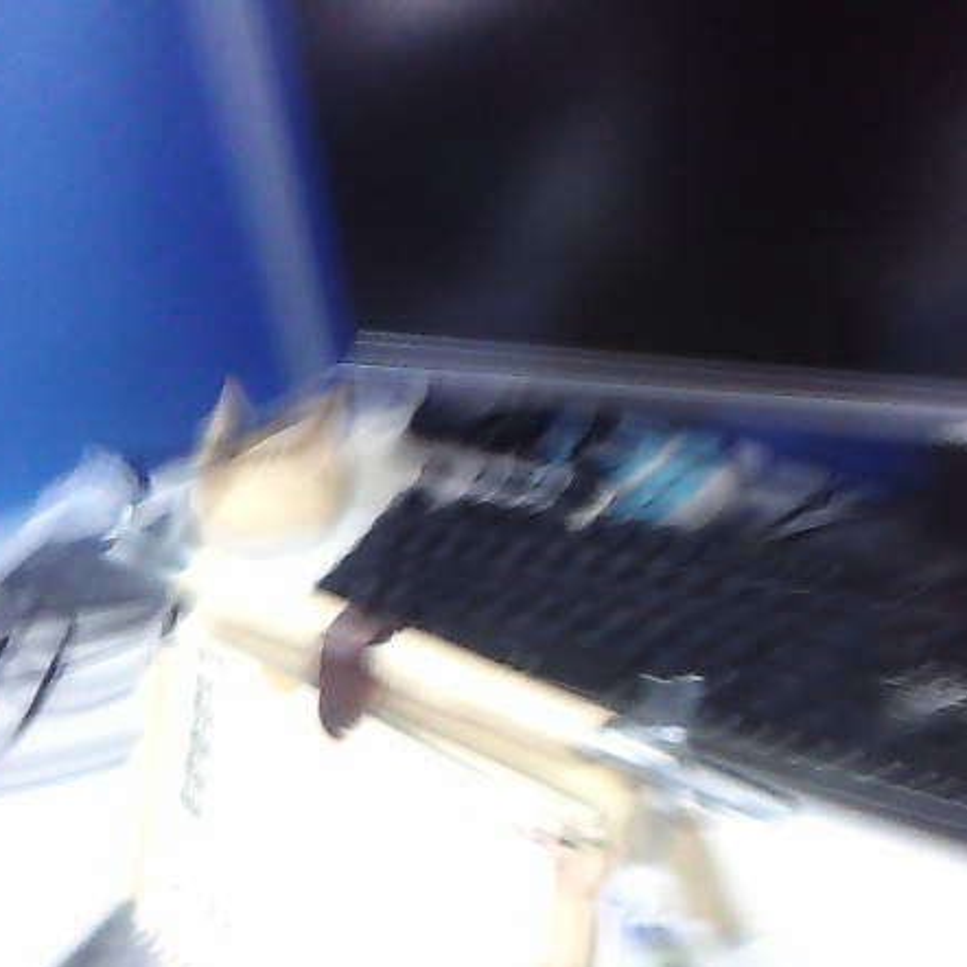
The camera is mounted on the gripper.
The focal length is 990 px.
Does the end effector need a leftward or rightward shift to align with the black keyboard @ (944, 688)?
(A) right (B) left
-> A
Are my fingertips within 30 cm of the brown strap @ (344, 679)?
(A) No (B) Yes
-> B
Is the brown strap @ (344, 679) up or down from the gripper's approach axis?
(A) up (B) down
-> B
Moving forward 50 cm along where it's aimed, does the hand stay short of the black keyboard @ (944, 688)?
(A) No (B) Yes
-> A
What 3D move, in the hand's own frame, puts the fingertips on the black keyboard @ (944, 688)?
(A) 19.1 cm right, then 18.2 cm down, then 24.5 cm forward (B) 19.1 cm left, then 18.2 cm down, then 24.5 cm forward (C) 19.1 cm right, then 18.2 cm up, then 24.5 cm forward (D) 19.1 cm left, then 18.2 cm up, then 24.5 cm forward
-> A
